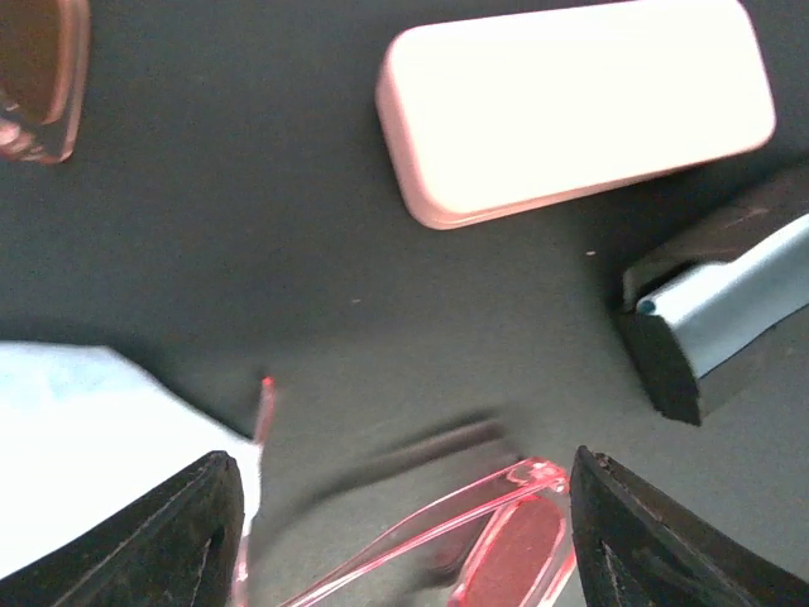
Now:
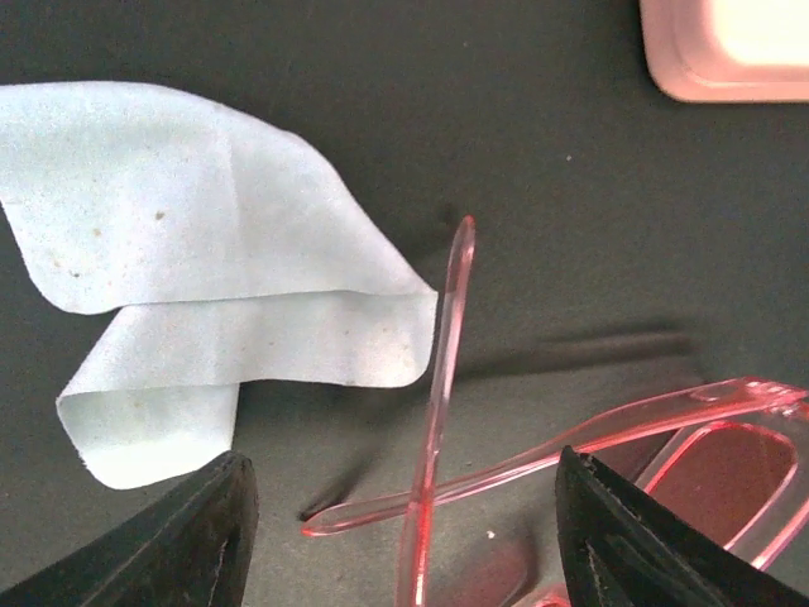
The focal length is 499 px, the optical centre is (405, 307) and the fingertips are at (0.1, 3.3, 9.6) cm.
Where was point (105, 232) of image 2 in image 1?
out of view
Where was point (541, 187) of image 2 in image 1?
[336, 331]
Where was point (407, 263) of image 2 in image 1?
[224, 426]
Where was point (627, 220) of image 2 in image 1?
[419, 340]
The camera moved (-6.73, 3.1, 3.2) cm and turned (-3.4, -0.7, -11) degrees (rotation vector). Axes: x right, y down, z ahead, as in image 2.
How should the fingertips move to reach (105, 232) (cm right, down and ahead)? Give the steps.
In image 1: out of view, so can't triangulate
Estimated depth: about 12.2 cm
Right of the camera = (x - centre x) * depth / focal length = (105 - 405) * 12.2 / 499 = -7.3 cm
Down from the camera = (y - centre y) * depth / focal length = (232 - 307) * 12.2 / 499 = -1.8 cm
Offset = (right, down, depth) - fingertips = (-7.3, -1.8, 12.2) - (0.1, 3.3, 9.6) = (-7.4, -5.1, 2.6) cm
Between the fingers? no
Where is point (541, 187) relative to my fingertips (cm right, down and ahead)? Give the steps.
In image 1: (336, 331)
Lens distortion: small
Without the rotation = (336, 331) rotated by (3.4, 0.7, 11) degrees = (342, 289)
Disparity in x = 342 - 541 = -199 px
Pixels from centre = 342 - 405 = -63 px
Depth = (focal length * move right - pixels from centre * move ahead) / disparity = (499 * (-6.73) - (-63) * 3.2) / (-199) = (-3358.27 - (-201.6)) / (-199) = -3156.67 / (-199) = 15.9 cm
Right of the camera = (x - centre x) * depth / focal length = (541 - 405) * 15.9 / 499 = 4.3 cm
Down from the camera = (y - centre y) * depth / focal length = (187 - 307) * 15.9 / 499 = -3.8 cm
Offset = (right, down, depth) - fingertips = (4.3, -3.8, 15.9) - (0.1, 3.3, 9.6) = (4.2, -7.1, 6.3) cm
Between the fingers? no
